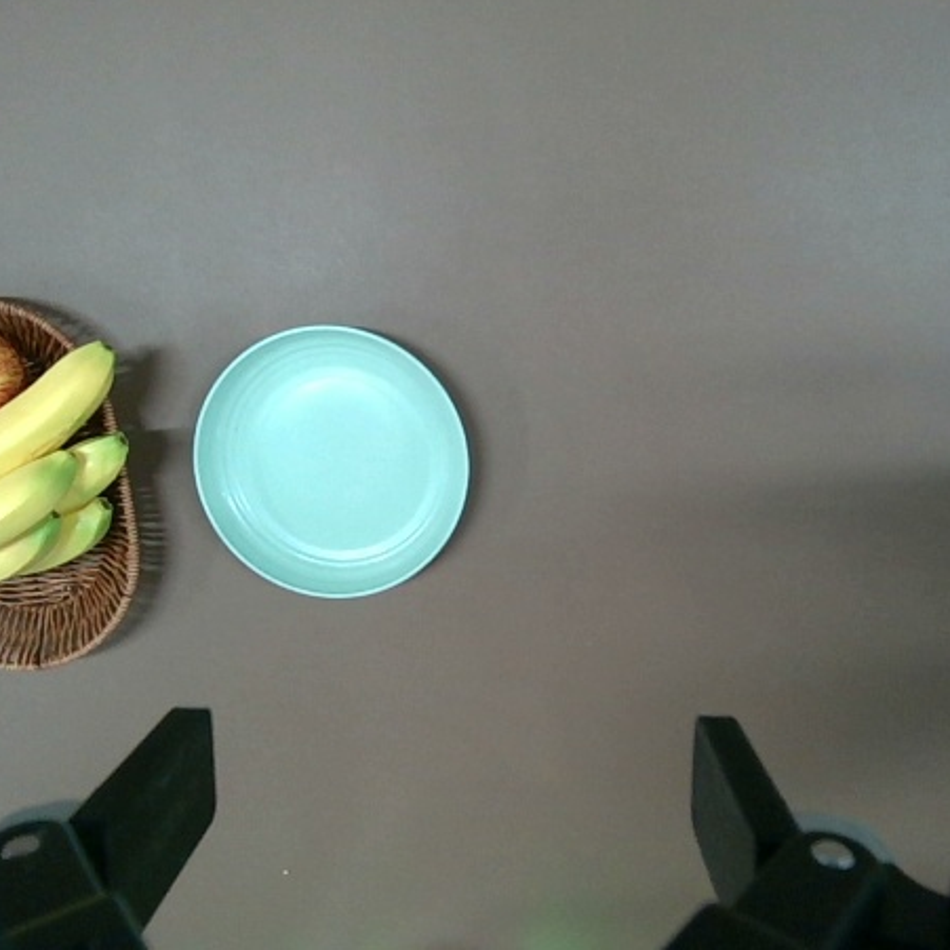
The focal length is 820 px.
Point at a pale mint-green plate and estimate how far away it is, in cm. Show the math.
Position in the image: (333, 466)
Edges: (194, 462), (468, 462)
Size in the image = 468 - 194 = 274 px
Actual size ≈ 19.8 cm
Distance = focal length · actual size / size in the image = 820 · 19.8 / 274 = 59.3 cm
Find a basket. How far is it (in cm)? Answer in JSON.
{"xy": [38, 622], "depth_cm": 62.8}
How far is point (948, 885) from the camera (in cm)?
65.8
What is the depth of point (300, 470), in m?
0.607
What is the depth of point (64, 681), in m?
0.653
